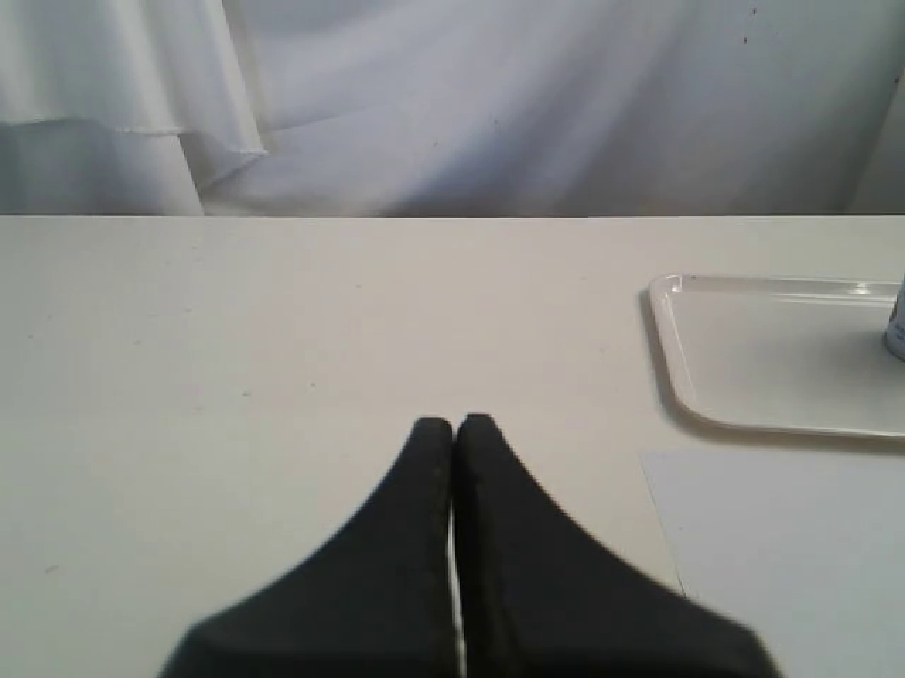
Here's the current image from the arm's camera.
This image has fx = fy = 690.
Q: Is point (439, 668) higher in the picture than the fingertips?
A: No.
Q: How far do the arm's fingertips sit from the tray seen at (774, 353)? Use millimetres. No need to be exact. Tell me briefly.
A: Estimated at 430 mm.
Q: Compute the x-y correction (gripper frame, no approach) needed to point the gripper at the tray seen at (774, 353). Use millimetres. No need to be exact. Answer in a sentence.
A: It's 223 mm right and 129 mm down.
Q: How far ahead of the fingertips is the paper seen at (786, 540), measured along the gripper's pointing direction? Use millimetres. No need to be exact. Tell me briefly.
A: Around 183 mm forward.
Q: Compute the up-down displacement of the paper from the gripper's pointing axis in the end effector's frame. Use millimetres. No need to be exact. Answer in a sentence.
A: You need 156 mm down.
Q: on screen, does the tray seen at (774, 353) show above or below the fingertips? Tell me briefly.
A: The tray seen at (774, 353) appears above the fingertips in the camera image.
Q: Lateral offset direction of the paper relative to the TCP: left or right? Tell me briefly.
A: right
